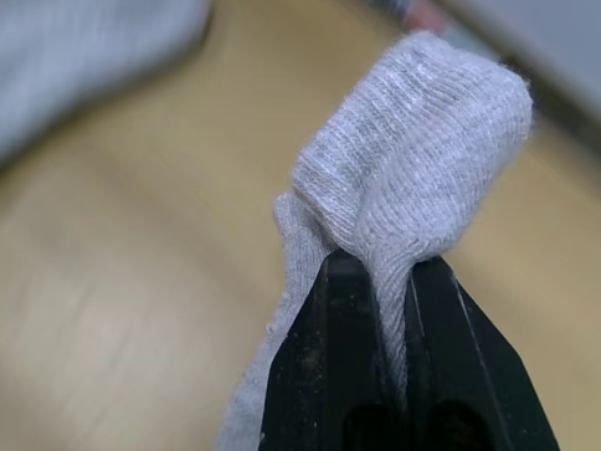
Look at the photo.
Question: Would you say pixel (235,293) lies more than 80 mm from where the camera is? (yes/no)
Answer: Yes

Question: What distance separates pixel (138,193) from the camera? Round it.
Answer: 20 cm

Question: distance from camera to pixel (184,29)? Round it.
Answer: 22 cm

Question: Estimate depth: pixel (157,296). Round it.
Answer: 18 cm

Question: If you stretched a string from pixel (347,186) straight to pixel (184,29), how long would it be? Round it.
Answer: 16 cm

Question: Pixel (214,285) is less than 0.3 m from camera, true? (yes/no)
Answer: Yes

